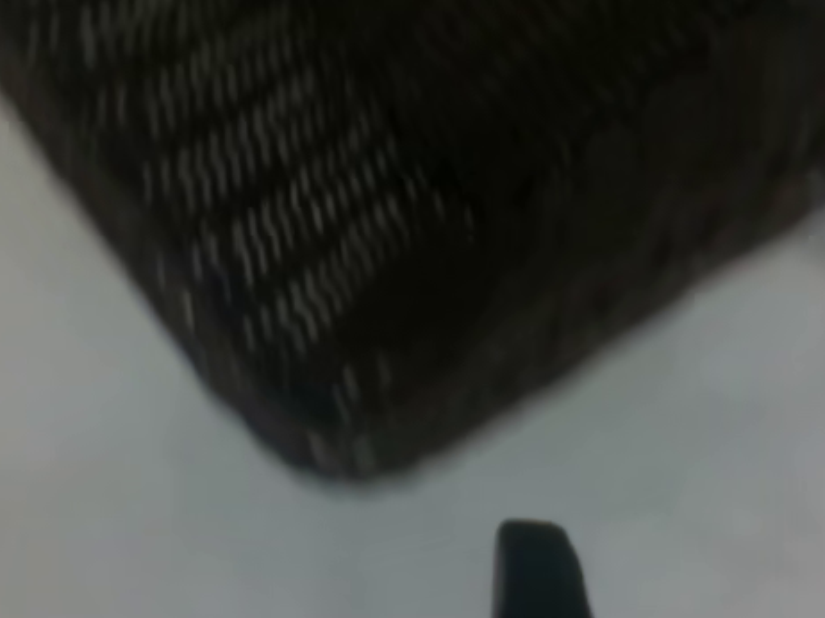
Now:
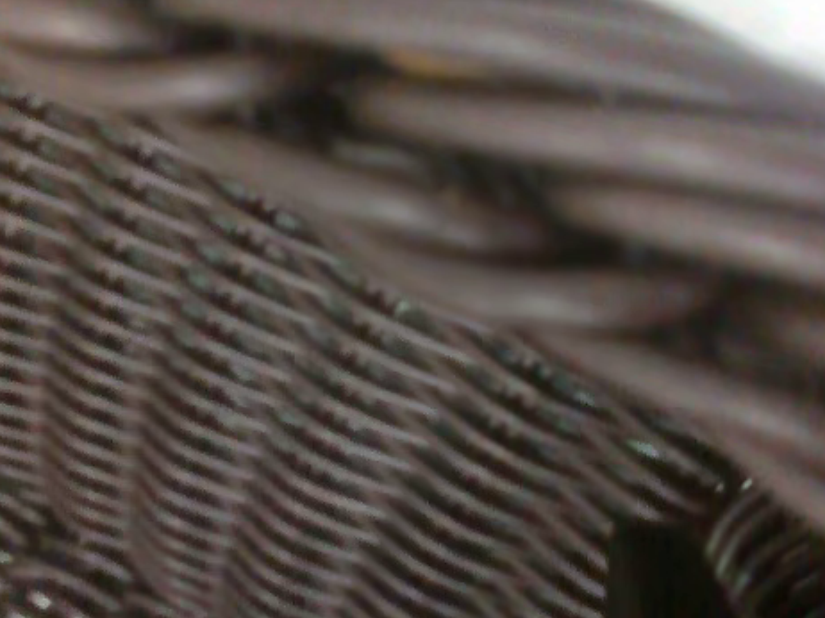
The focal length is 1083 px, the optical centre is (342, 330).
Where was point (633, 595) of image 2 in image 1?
on the gripper
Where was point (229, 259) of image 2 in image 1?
out of view
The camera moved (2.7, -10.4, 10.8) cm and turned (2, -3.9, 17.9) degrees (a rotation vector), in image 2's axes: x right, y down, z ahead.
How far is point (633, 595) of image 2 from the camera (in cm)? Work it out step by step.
In image 1: it moves with the camera, so can't triangulate
Estimated depth ≈ 10.7 cm
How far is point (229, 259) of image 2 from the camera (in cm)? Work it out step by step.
In image 1: out of view, so can't triangulate
Estimated depth ≈ 17.1 cm
